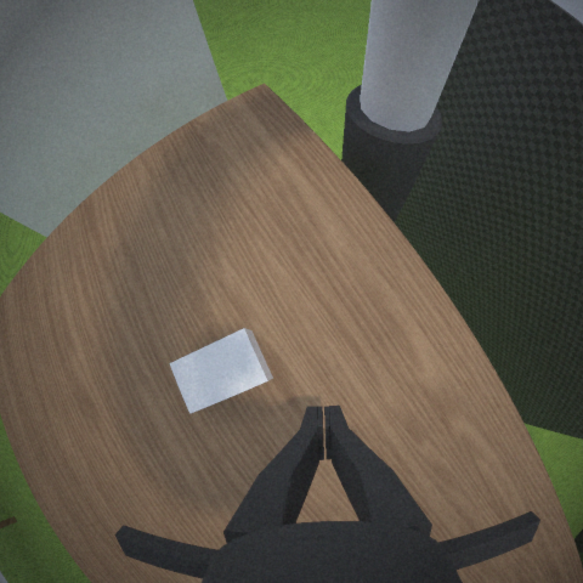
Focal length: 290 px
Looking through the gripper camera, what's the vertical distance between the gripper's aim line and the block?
22 mm up.
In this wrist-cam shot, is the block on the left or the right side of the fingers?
Left.
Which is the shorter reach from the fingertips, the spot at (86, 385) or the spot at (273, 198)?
The spot at (273, 198).
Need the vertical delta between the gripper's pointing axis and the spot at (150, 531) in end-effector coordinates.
138 mm down.
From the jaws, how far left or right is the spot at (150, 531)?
151 mm left.
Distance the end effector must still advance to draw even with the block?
About 23 mm.
